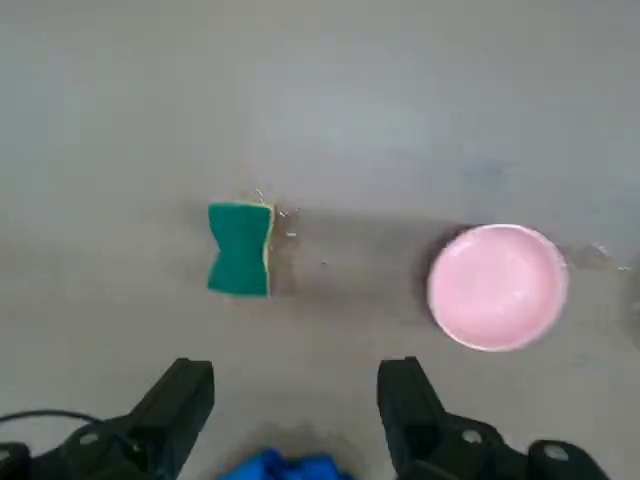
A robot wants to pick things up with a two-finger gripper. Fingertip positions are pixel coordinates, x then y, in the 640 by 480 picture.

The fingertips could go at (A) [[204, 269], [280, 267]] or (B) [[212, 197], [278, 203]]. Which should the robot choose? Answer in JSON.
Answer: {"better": "A", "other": "off_balance"}

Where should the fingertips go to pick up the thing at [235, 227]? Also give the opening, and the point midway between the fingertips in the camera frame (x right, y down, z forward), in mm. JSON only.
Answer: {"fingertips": [[211, 243], [279, 248]], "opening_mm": 77, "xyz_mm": [-88, 2, 439]}

